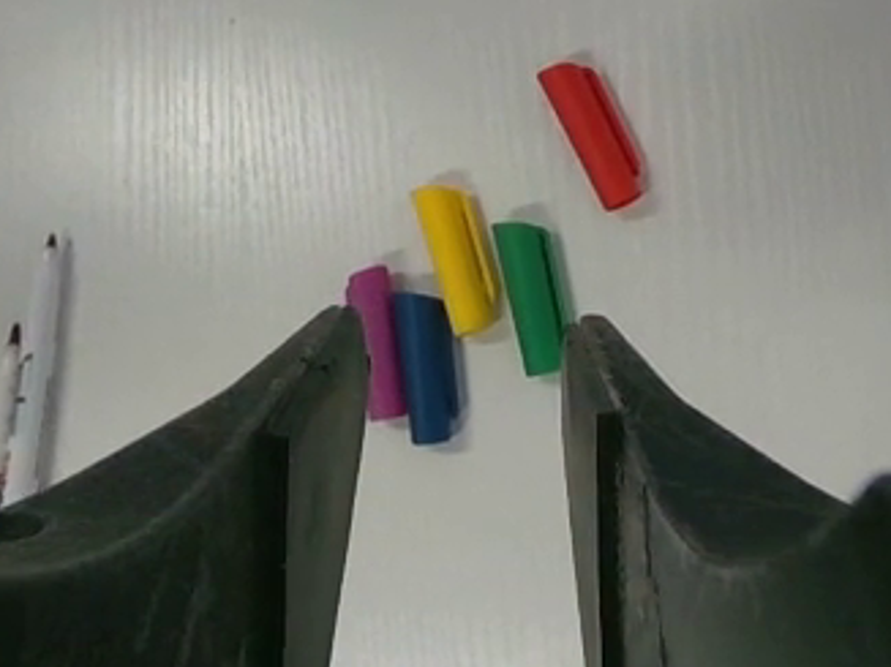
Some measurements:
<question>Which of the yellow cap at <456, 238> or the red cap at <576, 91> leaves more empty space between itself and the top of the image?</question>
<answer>the yellow cap</answer>
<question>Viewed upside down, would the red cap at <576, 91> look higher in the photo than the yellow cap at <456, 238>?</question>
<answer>no</answer>
